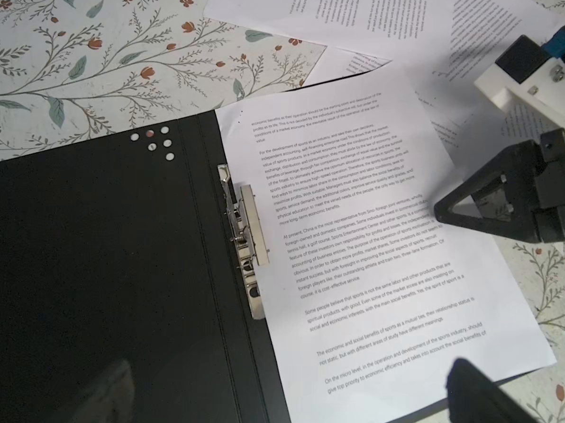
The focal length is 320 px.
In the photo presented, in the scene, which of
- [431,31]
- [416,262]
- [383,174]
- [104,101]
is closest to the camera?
[416,262]

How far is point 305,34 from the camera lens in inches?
14.62

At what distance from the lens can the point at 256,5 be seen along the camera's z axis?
38.4 centimetres

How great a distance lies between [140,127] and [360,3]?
0.301 metres

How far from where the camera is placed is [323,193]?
30.7 centimetres

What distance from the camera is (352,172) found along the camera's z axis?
12.39 inches

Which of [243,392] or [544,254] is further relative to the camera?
[544,254]

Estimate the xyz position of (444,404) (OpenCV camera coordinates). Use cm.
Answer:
(12.9, 14.3, 25.7)

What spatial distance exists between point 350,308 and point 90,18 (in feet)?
1.376

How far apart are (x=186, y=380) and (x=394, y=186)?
9.58 inches

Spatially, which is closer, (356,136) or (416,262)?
(416,262)

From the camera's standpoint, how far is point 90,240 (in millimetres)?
291

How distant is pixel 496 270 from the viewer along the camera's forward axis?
29.1 centimetres

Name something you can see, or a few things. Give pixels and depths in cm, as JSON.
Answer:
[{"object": "metal clip", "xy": [244, 232], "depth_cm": 28.9}, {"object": "files", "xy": [365, 256], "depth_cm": 29.1}]

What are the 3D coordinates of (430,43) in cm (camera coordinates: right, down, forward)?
(17.8, -18.9, 37.1)

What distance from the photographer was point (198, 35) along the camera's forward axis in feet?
1.207

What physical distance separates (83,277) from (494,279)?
36.4 centimetres

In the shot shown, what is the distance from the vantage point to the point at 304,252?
0.950ft
